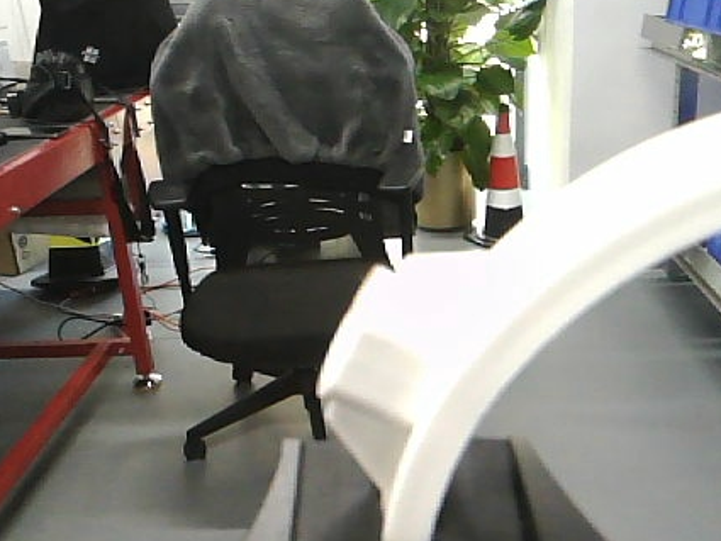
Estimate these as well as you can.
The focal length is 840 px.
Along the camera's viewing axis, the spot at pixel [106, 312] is 2.77 meters out.
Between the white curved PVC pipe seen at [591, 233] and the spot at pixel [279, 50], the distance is 2.01 meters.
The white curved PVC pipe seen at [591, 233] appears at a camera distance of 0.08 meters.
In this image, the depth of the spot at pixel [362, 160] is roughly 2.04 meters.
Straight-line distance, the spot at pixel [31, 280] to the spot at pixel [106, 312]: 0.40 meters.
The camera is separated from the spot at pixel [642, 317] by 2.47 meters.
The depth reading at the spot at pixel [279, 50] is 2.01 meters.
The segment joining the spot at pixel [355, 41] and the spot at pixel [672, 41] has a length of 0.84 meters.
